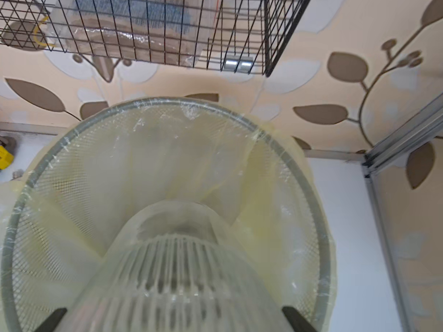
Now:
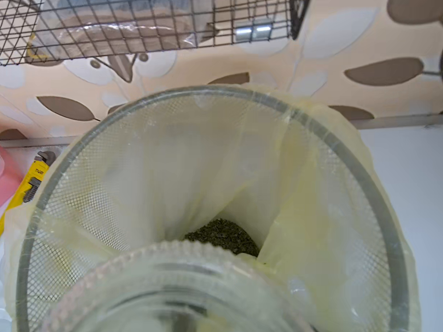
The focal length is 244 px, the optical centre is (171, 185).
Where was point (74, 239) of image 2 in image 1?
[56, 221]
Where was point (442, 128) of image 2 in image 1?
[357, 164]
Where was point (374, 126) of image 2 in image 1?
[311, 156]
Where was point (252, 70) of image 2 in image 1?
[221, 92]
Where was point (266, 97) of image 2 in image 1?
[240, 117]
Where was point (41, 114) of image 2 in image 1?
[6, 97]
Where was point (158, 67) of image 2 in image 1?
[139, 74]
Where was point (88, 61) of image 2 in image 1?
[71, 55]
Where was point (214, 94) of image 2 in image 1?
[199, 108]
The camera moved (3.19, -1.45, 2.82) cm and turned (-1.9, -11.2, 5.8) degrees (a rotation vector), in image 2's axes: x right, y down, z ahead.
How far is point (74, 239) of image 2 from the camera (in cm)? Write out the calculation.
Match in image 1: (56, 221)
Lens distortion: small
Without the rotation = (56, 221) rotated by (1.9, 11.2, -5.8) degrees = (114, 219)
Parallax in x = 114 − 74 = 40 px
Pixels from centre = 114 − 171 = -57 px
Depth = (focal length × move right − pixels from centre × move ahead) / parallax = (244 × 3.19 − (-57) × 2.82) / 40 = (778.36 − (-160.74)) / 40 = 939.1 / 40 = 23.5 cm
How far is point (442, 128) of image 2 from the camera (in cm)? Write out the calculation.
Match in image 1: (357, 164)
Lens distortion: small
Without the rotation = (357, 164) rotated by (1.9, 11.2, -5.8) degrees = (444, 125)
Parallax in y = 125 − 128 = -3 px, too small to triangulate
Depth ≈ 41.9 cm
